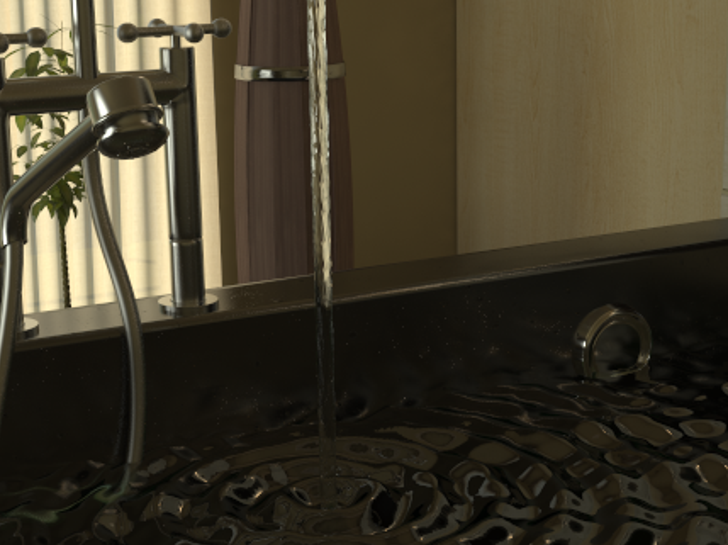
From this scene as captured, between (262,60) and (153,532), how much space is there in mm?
1860

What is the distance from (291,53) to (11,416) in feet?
5.68

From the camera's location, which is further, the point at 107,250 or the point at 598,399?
the point at 598,399

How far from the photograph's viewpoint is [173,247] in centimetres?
131

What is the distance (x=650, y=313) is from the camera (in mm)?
1529

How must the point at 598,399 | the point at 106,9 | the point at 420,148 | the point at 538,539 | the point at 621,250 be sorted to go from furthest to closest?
the point at 420,148
the point at 106,9
the point at 621,250
the point at 598,399
the point at 538,539

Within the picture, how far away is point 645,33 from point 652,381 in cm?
193

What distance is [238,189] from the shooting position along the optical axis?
298cm

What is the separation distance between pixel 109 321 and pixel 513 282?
1.30 ft

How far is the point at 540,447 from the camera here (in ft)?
4.24

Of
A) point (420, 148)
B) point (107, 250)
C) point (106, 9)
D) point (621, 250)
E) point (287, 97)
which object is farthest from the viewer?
point (420, 148)

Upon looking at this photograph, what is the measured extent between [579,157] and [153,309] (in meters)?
2.34

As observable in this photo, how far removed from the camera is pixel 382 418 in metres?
1.39

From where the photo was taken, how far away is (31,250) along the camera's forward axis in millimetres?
3471

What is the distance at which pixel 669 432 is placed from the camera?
4.33ft

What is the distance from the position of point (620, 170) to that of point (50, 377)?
2342 mm

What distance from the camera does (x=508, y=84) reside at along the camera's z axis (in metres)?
3.75

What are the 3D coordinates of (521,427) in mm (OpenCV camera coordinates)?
(140, 137, 1334)

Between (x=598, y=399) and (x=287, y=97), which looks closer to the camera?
(x=598, y=399)

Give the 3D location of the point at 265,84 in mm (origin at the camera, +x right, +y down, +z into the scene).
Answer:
(-188, -360, 2884)

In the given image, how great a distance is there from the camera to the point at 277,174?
114 inches

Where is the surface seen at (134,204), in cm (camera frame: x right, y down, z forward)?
(-54, -16, 357)

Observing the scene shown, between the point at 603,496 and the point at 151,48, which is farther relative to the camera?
the point at 151,48
